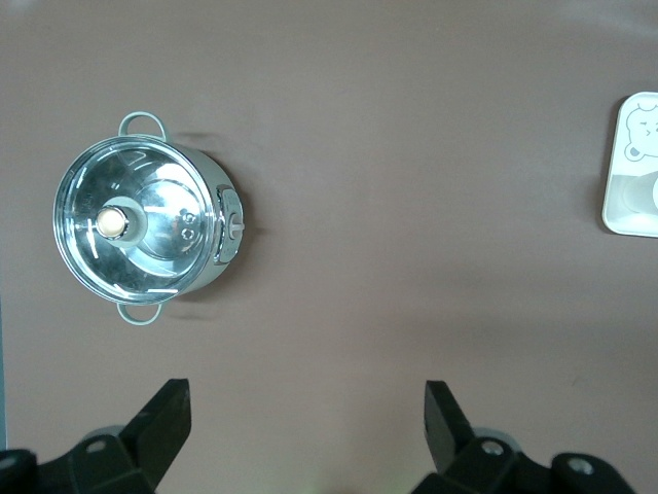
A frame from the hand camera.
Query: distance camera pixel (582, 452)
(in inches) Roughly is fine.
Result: Depth: 27 inches.
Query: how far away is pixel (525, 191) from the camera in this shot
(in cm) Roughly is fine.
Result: Pixel (525, 191) sits about 65 centimeters away.
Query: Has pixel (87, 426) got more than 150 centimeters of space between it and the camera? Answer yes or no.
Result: No.
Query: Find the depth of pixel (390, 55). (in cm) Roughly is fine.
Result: I'd estimate 65 centimeters.
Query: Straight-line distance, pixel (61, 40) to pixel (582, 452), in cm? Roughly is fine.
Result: Straight line: 115 centimeters.
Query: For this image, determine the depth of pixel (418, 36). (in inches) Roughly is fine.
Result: I'd estimate 25 inches.
